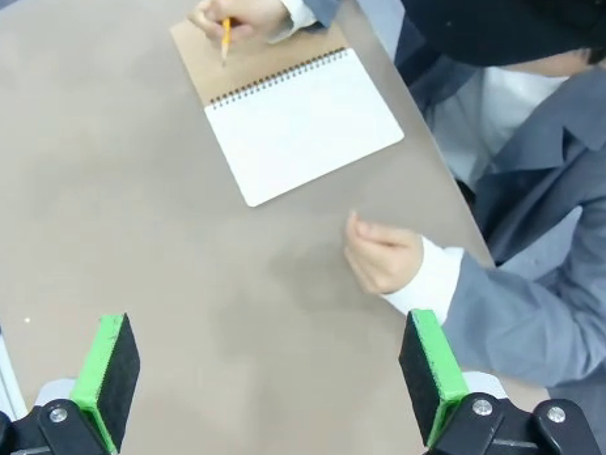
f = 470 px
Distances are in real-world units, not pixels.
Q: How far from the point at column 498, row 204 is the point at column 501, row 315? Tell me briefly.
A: That's roughly 23.3 centimeters.
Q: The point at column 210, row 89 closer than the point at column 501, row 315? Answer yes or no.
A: no
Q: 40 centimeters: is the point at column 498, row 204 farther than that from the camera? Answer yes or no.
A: yes
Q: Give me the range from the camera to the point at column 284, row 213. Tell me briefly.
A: Looks like 54.8 centimeters.
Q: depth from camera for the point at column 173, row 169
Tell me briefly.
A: Its depth is about 55.4 centimeters.
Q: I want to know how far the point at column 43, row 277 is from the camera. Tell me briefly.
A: Roughly 52.1 centimeters from the viewpoint.
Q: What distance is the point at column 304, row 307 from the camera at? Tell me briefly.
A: 52.7 centimeters or so.
